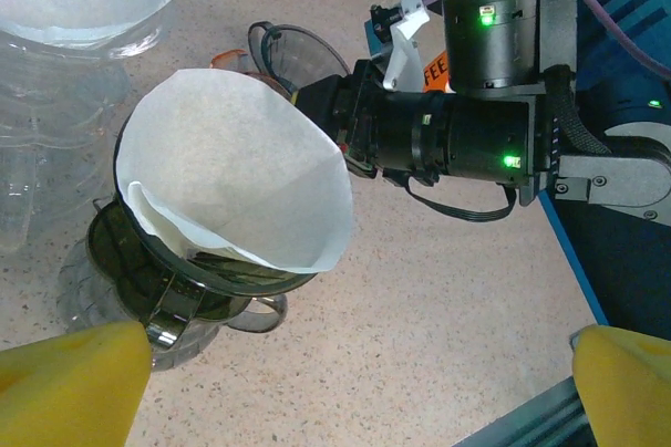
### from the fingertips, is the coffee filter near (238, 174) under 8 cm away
no

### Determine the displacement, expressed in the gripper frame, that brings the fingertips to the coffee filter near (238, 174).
6.5 cm left / 2.4 cm down / 13.8 cm forward

